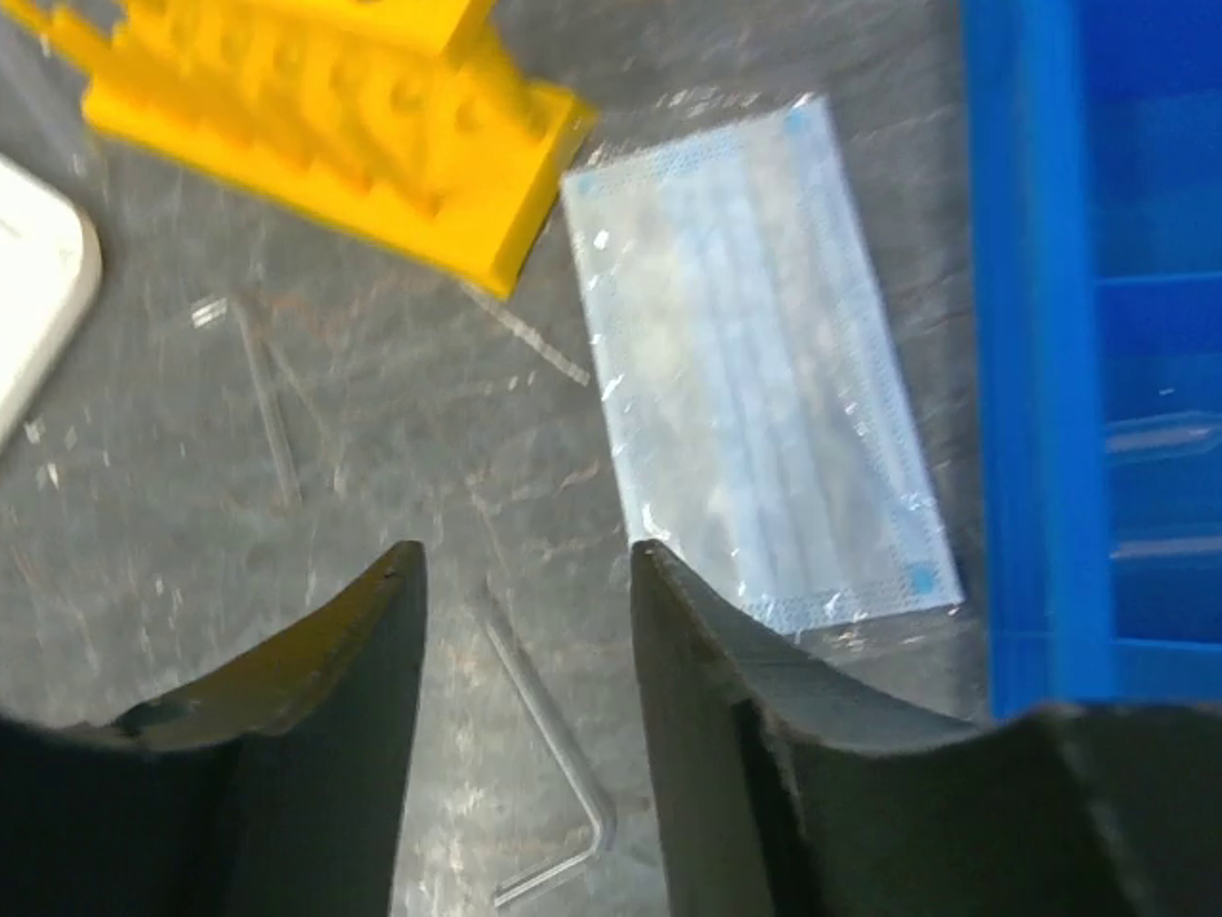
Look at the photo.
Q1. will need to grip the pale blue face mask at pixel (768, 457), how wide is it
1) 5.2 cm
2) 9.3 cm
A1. 2)

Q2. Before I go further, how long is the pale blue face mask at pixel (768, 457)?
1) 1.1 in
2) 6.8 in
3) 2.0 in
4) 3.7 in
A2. 2)

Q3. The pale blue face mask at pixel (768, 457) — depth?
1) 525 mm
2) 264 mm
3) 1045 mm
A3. 2)

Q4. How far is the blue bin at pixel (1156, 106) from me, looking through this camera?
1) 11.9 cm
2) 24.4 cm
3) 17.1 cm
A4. 2)

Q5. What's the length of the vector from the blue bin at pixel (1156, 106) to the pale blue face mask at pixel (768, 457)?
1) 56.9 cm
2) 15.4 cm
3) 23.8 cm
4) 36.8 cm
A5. 2)

